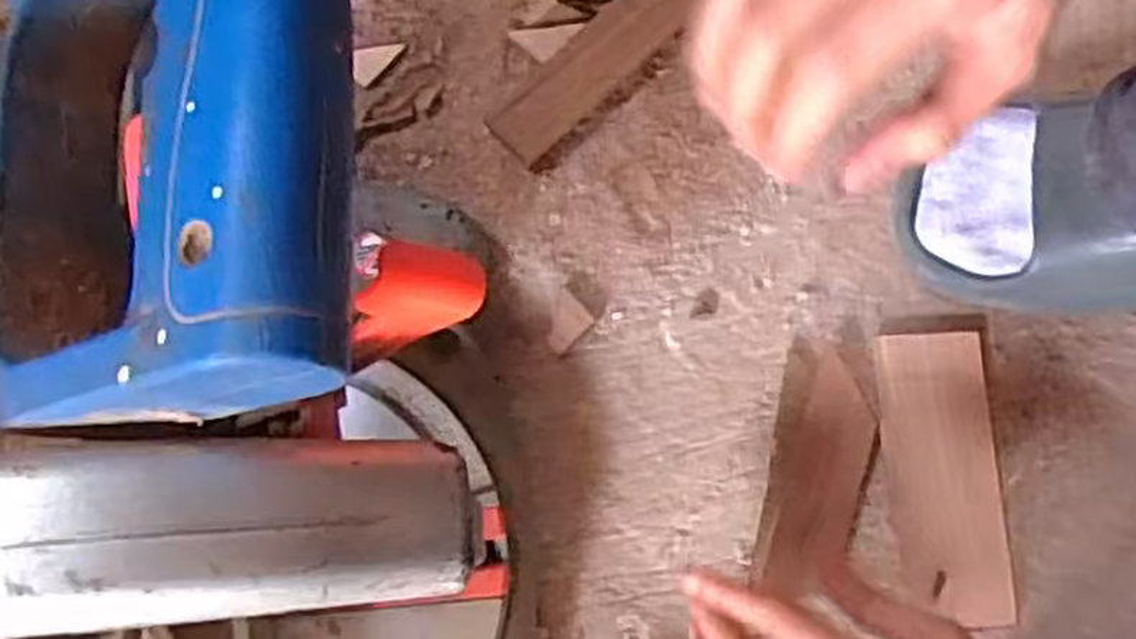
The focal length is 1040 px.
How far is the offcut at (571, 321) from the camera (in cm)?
54.3
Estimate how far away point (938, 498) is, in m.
0.521
